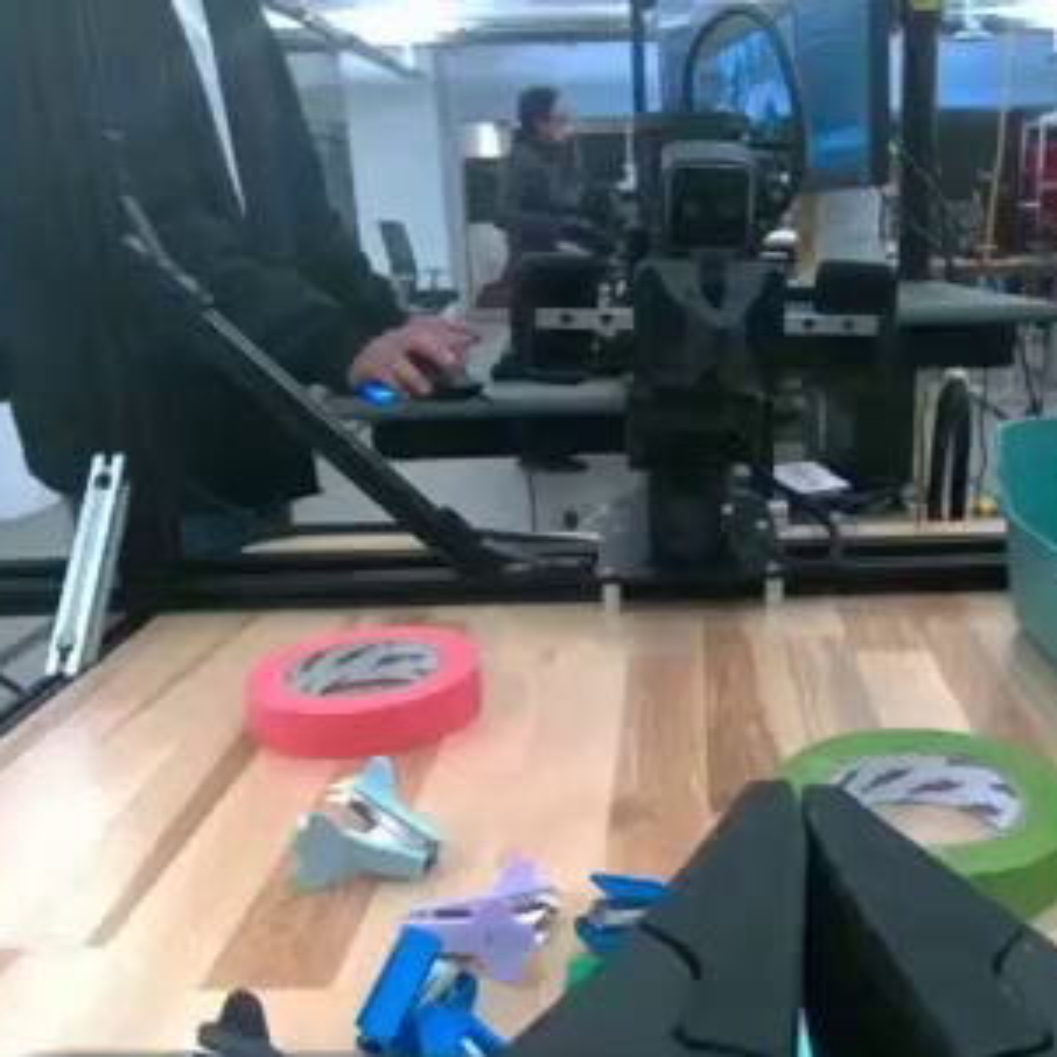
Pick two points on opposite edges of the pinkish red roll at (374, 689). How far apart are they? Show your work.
Physical size ≈ 11.3 cm
Opposite edges: (245, 708), (477, 675)
Size in the image = √((477 − 245)² + (708 − 675)²) = 234 px
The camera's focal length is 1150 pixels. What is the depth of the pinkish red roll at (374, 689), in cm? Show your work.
Depth = focal length × physical size / size in the image = 1150 × 11.3 / 234 = 55.5 cm
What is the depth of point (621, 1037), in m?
0.06
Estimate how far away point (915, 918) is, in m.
0.08
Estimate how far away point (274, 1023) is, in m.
0.37
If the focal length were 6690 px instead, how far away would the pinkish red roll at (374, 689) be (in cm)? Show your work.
Depth = focal length × physical size / size in the image = 6690 × 11.3 / 234 = 323.1 cm
